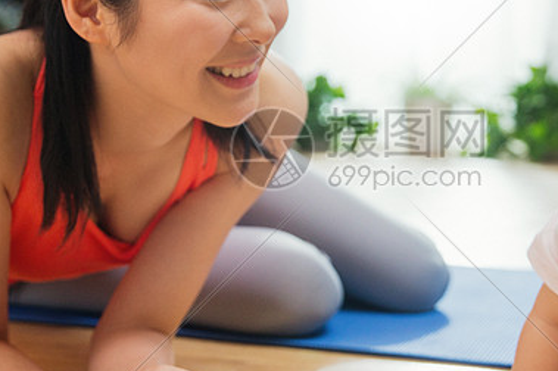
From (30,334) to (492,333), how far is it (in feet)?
1.60

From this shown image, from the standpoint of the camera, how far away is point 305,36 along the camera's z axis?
1.12 metres

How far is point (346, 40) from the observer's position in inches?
47.1

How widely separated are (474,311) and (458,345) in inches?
6.4

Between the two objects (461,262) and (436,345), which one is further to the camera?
(436,345)

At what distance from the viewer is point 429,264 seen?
1141mm

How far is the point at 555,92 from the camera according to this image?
3.25 feet

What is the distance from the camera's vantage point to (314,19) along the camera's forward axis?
4.34 ft

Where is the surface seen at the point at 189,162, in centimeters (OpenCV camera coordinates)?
(-8, -2, 90)

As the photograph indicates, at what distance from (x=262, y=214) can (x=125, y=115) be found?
1.36ft

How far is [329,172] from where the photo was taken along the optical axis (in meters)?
1.02

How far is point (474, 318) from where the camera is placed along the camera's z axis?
111 centimetres

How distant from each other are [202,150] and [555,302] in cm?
36

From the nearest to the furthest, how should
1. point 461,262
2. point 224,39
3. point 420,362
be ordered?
point 224,39 → point 461,262 → point 420,362

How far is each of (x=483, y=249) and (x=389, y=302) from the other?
1.55ft

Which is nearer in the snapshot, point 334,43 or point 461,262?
point 461,262

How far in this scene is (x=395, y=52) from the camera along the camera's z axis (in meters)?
1.14

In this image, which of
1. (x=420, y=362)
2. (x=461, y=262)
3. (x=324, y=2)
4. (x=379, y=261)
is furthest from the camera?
(x=324, y=2)

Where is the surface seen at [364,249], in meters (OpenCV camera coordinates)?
(0.10, 0.08, 1.17)

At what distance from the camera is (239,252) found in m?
1.07

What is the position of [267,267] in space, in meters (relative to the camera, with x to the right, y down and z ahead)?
(-0.01, 0.09, 1.03)

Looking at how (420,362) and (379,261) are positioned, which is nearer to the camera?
(420,362)

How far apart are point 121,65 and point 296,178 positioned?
413 mm
